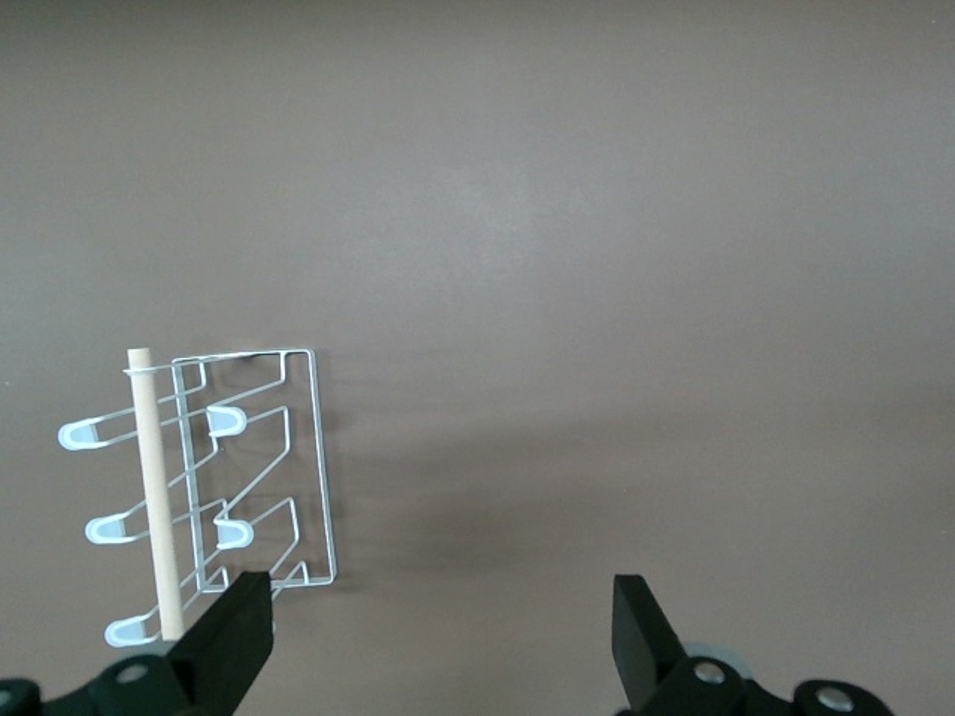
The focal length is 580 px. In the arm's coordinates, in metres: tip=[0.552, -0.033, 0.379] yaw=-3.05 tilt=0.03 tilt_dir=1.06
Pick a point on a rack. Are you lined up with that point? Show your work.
Rack: at (255, 464)
Going straight down, the gripper lands at: (479, 385)
Error right in the image ≈ -0.209 m
Error up in the image ≈ -0.070 m
Image right, in the arm's axes = (cos(yaw), sin(yaw)) = (cos(-3.05), sin(-3.05)) = (-0.996, -0.091)
Image up, in the arm's axes = (-sin(yaw), cos(yaw)) = (0.091, -0.996)
Move = error right · image right + error up · image up = -0.209 · (-0.996, -0.091) + (-0.070) · (0.091, -0.996) = (0.202, 0.089) m
Target = tip + move = (0.552, -0.033) + (0.202, 0.089) = (0.754, 0.056) m
Distance to move = √(0.202² + 0.089²) = 0.221 m
Lined up (within 0.02 m)? 0.221 ≥ 0.02, so no
